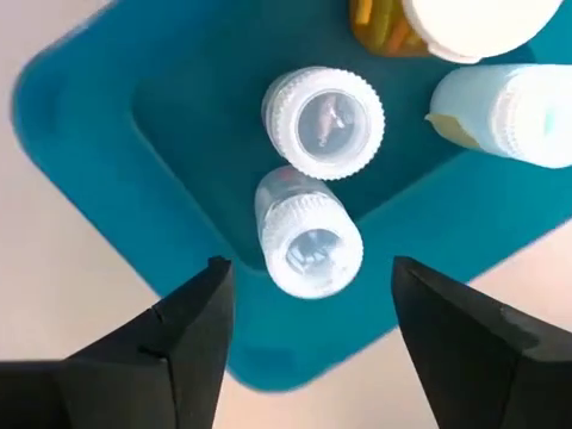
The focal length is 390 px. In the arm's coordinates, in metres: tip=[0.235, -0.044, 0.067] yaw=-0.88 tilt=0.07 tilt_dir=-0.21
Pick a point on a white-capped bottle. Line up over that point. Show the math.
White-capped bottle: at (310, 243)
Where the gripper would land: (317, 258)
Gap right in the image ≈ -0.002 m
Gap up in the image ≈ 0.004 m
Image right, in the arm's axes = (cos(yaw), sin(yaw)) = (cos(-0.88), sin(-0.88)) = (0.637, -0.771)
Image up, in the arm's axes = (-sin(yaw), cos(yaw)) = (0.771, 0.637)
Move = gap right × image right + gap up × image up = -0.002 × (0.637, -0.771) + 0.004 × (0.771, 0.637) = (0.002, 0.004) m
Target = tip + move = (0.235, -0.044) + (0.002, 0.004) = (0.237, -0.040) m
Length of the move = √(0.002² + 0.004²) = 0.004 m
Lined up already (within 0.02 m)? 0.004 < 0.02, so yes
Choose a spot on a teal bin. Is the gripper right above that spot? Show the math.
Teal bin: at (86, 131)
Where the gripper would land: (317, 258)
Gap right in the image ≈ -0.074 m
Gap up in the image ≈ 0.036 m
Image right, in the arm's axes = (cos(yaw), sin(yaw)) = (cos(-0.88), sin(-0.88)) = (0.637, -0.771)
Image up, in the arm's axes = (-sin(yaw), cos(yaw)) = (0.771, 0.637)
Move = gap right × image right + gap up × image up = -0.074 × (0.637, -0.771) + 0.036 × (0.771, 0.637) = (-0.019, 0.080) m
Target = tip + move = (0.235, -0.044) + (-0.019, 0.080) = (0.216, 0.036) m
Length of the move = √((-0.019)² + 0.080²) = 0.082 m
Lined up (within 0.02 m)? 0.082 ≥ 0.02, so no
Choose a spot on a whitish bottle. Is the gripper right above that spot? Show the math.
Whitish bottle: at (527, 113)
Where the gripper would land: (317, 258)
Gap right in the image ≈ 0.063 m
Gap up in the image ≈ 0.044 m
Image right, in the arm's axes = (cos(yaw), sin(yaw)) = (cos(-0.88), sin(-0.88)) = (0.637, -0.771)
Image up, in the arm's axes = (-sin(yaw), cos(yaw)) = (0.771, 0.637)
Move = gap right × image right + gap up × image up = 0.063 × (0.637, -0.771) + 0.044 × (0.771, 0.637) = (0.074, -0.021) m
Target = tip + move = (0.235, -0.044) + (0.074, -0.021) = (0.309, -0.065) m
Length of the move = √(0.074² + (-0.021)²) = 0.077 m
Lined up (within 0.02 m)? 0.077 ≥ 0.02, so no
